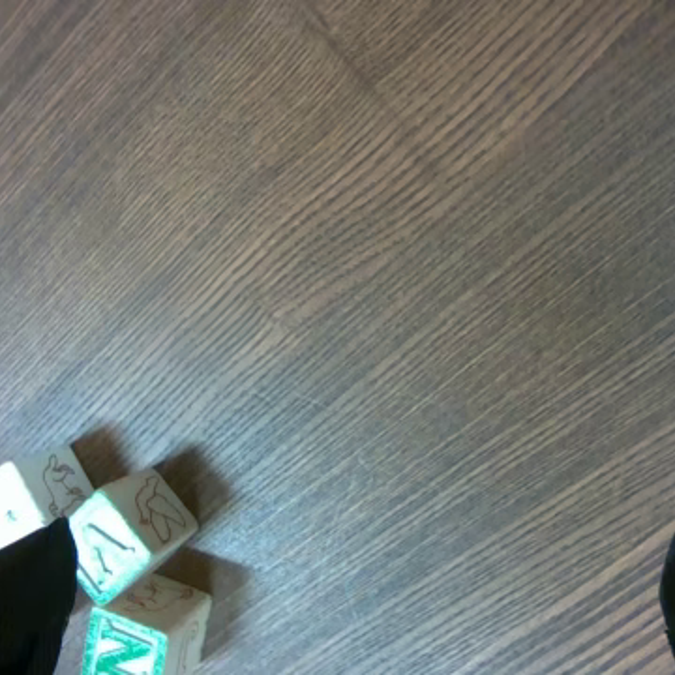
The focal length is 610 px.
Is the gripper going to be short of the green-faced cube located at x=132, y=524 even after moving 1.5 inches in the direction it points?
Yes

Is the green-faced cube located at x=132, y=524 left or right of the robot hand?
Left for the green-faced cube located at x=132, y=524.

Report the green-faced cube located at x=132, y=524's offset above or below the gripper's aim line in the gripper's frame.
Go 2.6 inches down.

